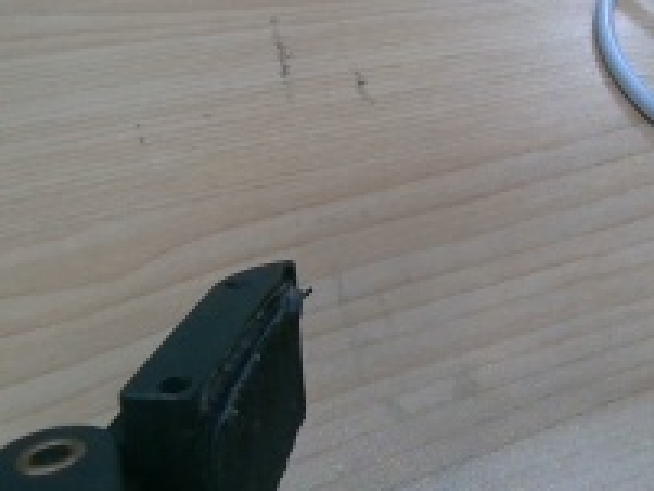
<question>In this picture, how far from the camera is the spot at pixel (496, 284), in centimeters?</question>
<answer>16.5 centimeters</answer>
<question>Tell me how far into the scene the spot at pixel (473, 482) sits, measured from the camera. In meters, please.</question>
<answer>0.138 meters</answer>
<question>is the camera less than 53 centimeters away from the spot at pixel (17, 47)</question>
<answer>Yes</answer>
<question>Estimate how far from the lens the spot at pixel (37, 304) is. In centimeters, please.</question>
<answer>17.7 centimeters</answer>
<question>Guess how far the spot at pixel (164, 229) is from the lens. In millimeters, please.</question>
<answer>186 millimeters</answer>
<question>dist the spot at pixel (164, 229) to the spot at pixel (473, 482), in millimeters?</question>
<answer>99 millimeters</answer>
